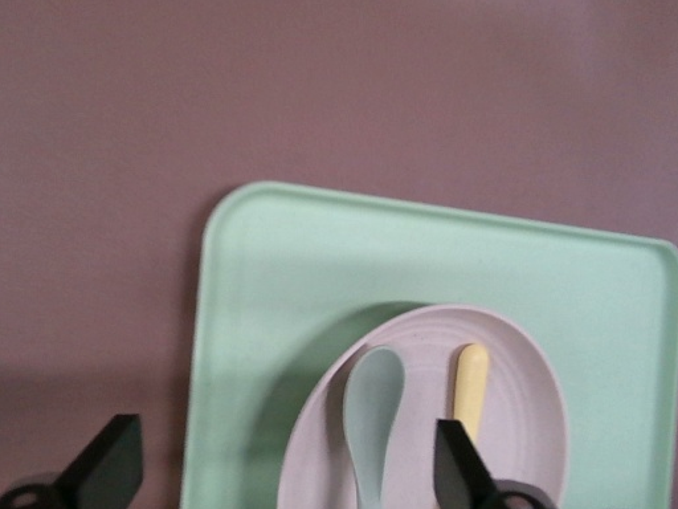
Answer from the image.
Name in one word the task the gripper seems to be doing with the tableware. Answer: Grasping
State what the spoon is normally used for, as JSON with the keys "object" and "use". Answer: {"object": "spoon", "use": "scooping, stirring and eating food"}
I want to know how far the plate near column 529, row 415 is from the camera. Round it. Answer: ~33 centimeters.
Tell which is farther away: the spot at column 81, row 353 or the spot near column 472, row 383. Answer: The spot near column 472, row 383.
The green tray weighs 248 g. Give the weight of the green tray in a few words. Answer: 248 g
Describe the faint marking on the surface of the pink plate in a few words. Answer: faint concentric rings
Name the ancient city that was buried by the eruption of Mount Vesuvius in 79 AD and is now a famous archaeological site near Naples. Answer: The city was Pompeii.
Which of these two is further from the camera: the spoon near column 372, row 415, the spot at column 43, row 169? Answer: The spoon near column 372, row 415.
